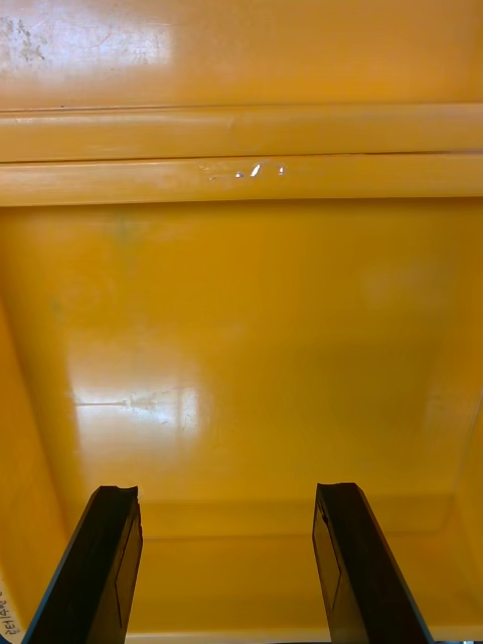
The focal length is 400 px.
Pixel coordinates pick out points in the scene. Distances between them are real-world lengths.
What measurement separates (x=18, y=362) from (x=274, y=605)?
0.797 ft

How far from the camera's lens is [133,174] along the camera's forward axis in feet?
0.467

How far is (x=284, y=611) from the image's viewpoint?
0.274 m

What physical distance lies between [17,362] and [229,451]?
0.498 ft

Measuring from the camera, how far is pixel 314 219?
8.33 inches

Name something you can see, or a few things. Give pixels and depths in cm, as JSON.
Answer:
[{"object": "bare yellow bin", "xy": [243, 323], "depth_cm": 23.7}]

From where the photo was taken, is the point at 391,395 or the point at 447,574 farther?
the point at 447,574

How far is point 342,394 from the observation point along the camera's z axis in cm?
25.8

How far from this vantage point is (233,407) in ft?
0.858

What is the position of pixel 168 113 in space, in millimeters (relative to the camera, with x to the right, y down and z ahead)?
(-22, -69, 135)

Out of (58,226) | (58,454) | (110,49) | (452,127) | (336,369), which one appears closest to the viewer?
(452,127)

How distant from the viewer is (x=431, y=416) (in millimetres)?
266

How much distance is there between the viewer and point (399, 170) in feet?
0.465

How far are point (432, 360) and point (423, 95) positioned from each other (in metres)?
0.152

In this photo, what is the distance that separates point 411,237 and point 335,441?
145mm

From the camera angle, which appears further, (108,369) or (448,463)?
(448,463)

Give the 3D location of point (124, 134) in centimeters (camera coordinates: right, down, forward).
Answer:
(-3.7, -6.2, 13.7)

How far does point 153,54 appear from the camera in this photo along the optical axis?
7.16 inches
